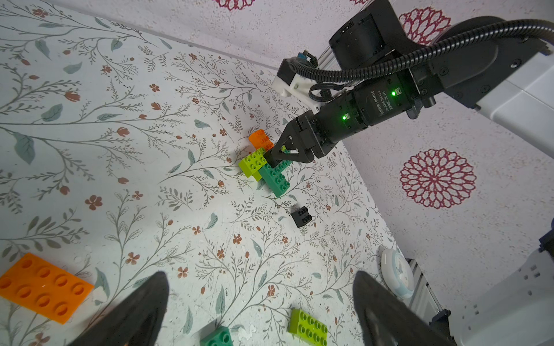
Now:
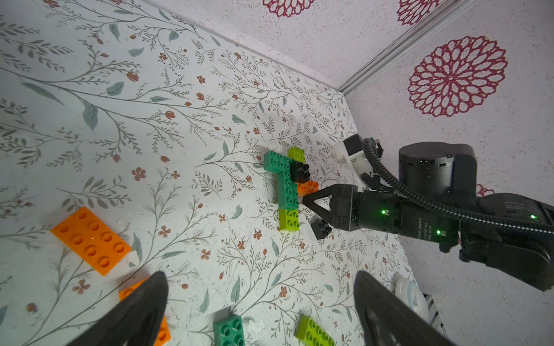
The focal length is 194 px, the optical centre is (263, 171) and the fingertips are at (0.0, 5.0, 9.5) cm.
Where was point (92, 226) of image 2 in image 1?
[41, 272]
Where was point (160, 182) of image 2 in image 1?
[121, 207]
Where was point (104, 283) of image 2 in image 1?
[67, 331]
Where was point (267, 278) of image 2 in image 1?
[252, 280]
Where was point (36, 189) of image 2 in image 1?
out of view
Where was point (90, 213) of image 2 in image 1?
[37, 259]
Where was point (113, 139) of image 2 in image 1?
[58, 170]
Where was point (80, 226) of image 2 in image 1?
[26, 276]
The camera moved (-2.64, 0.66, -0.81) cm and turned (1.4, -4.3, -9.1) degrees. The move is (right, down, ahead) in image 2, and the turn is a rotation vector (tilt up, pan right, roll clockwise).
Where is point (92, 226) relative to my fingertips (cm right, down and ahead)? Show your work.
In image 1: (41, 272)
Lens distortion: small
Without the rotation = (41, 272) rotated by (-1.4, 4.3, 9.1) degrees = (58, 237)
Disparity in x = 58 − 92 = -34 px
Pixels from centre = 58 − 263 = -205 px
Depth = (focal length × move right − pixels from centre × move ahead) / disparity = (194 × (-2.64) − (-205) × (-0.81)) / (-34) = (-512.16 − 166.05) / (-34) = -678.21 / (-34) = 19.9 cm
Right of the camera ≈ -17.5 cm
Down from the camera ≈ 5.3 cm
From the fingertips = (right, down, depth) − fingertips = (-17.5, 5.3, 19.9) − (0.0, 5.0, 9.5) = (-17.5, 0.3, 10.4) cm
Between the fingers? no
